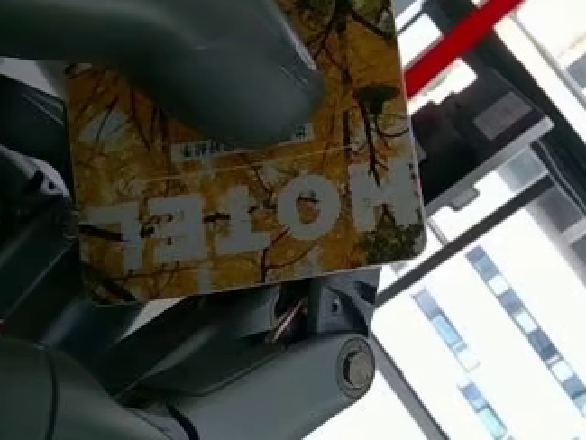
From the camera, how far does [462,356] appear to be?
13.092ft

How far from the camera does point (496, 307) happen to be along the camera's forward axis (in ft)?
12.797

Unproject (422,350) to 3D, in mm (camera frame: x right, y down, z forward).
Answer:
(676, 677, 4072)

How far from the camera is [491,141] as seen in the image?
1.026 metres

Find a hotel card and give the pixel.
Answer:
[352,6]

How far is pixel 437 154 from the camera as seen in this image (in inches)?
41.18

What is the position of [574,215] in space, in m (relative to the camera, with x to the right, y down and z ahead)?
(1.338, -0.024, 3.691)

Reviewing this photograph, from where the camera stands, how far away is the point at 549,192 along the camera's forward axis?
3.719 metres

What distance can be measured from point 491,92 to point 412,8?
8.257ft

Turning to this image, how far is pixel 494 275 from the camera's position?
3.886 m

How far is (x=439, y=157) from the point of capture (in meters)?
1.043

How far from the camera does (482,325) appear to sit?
3939 millimetres
